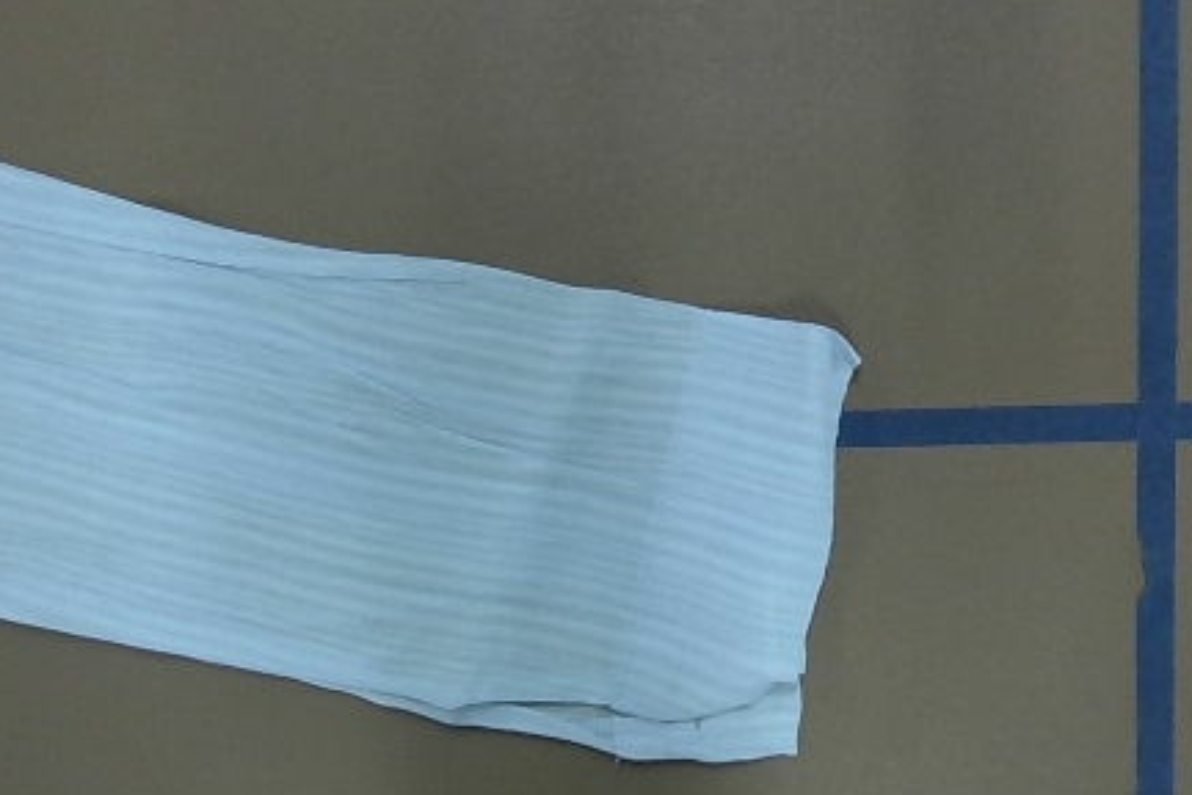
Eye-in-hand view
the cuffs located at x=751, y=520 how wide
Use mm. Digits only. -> 48
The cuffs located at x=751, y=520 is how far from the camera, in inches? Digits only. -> 13.4
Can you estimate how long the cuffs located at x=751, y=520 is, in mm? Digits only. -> 117
